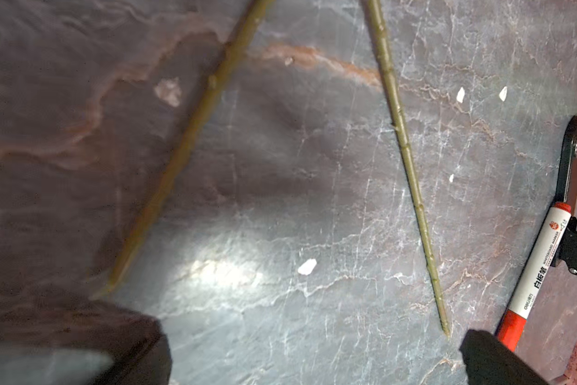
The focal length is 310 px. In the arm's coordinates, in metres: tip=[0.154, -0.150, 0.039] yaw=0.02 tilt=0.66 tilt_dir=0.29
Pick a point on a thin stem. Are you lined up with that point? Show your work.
Thin stem: pixel (395, 100)
Where the gripper would land, going straight down: (269, 294)
Gap right in the image ~ 0.059 m
Gap up in the image ~ 0.065 m
Image right, in the arm's axes = (cos(yaw), sin(yaw)) = (cos(0.02), sin(0.02)) = (1.000, 0.020)
Image up, in the arm's axes = (-sin(yaw), cos(yaw)) = (-0.020, 1.000)
Move = gap right * image right + gap up * image up = 0.059 * (1.000, 0.020) + 0.065 * (-0.020, 1.000) = (0.058, 0.066) m
Goal = tip + move = (0.154, -0.150) + (0.058, 0.066) = (0.212, -0.084) m
Distance to move = sqrt(0.058**2 + 0.066**2) = 0.088 m
Lined up (within 0.02 m)? 0.088 >= 0.02, so no
